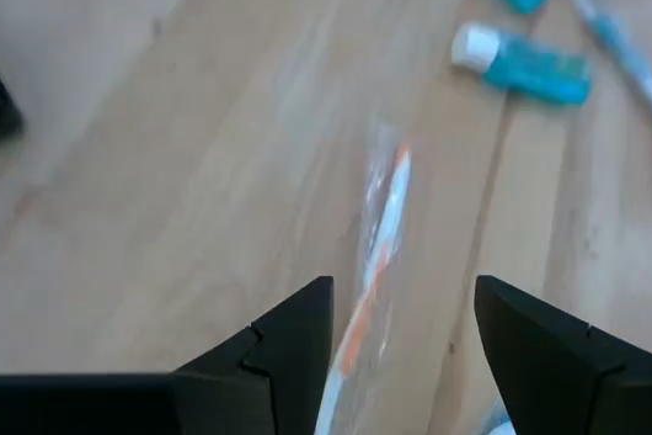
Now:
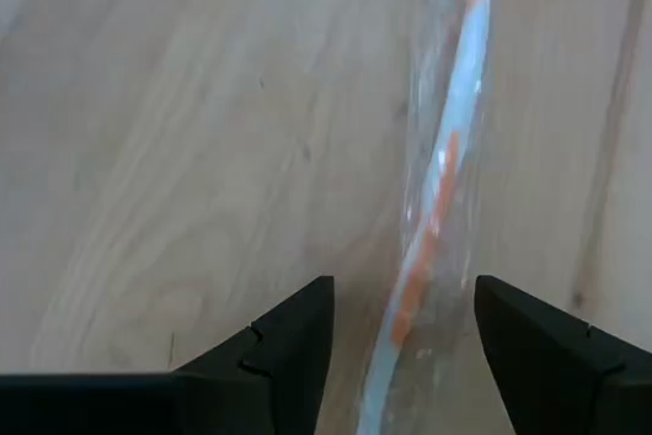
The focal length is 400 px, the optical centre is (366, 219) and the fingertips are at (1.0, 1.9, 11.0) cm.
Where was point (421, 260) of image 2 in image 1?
[362, 319]
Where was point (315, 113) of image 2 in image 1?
[298, 217]
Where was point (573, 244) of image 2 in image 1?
[451, 315]
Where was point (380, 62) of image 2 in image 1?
[342, 187]
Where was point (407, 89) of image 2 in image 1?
[359, 206]
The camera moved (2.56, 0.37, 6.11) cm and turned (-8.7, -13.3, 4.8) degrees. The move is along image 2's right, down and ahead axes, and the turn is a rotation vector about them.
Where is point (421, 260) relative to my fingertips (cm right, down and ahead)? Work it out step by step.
Same point in image 1: (362, 319)
Lens distortion: small
With the camera's turn undone = (362, 319) rotated by (8.7, 13.3, -4.8) degrees = (461, 254)
Shift in x = 461 − 421 = 40 px
Pixels from centre = 461 − 366 = 95 px
Depth = (focal length × move right − pixels from centre × move ahead) / shift = (400 × 2.56 − 95 × 6.11) / 40 = (1024 − 580.45) / 40 = 443.55 / 40 = 11.1 cm
Right of the camera = (x − centre x) × depth / focal length = (421 − 366) × 11.1 / 400 = 1.5 cm
Down from the camera = (y − centre y) × depth / focal length = (260 − 219) × 11.1 / 400 = 1.1 cm
From the fingertips = (right, down, depth) − fingertips = (1.5, 1.1, 11.1) − (1.0, 1.9, 11.0) = (0.5, -0.8, 0.1) cm
Between the fingers? yes
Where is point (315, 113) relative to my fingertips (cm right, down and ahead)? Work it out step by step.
Same point in image 1: (298, 217)
Lens distortion: small
With the camera's turn undone = (298, 217) rotated by (8.7, 13.3, -4.8) degrees = (389, 158)
Shift in x = 389 − 315 = 74 px
Pixels from centre = 389 − 366 = 23 px
Depth = (focal length × move right − pixels from centre × move ahead) / shift = (400 × 2.56 − 23 × 6.11) / 74 = (1024 − 140.53) / 74 = 883.47 / 74 = 11.9 cm
Right of the camera = (x − centre x) × depth / focal length = (315 − 366) × 11.9 / 400 = -1.5 cm
Down from the camera = (y − centre y) × depth / focal length = (113 − 219) × 11.9 / 400 = -3.2 cm
From the fingertips = (right, down, depth) − fingertips = (-1.5, -3.2, 11.9) − (1.0, 1.9, 11.0) = (-2.5, -5.1, 0.9) cm
Between the fingers? no
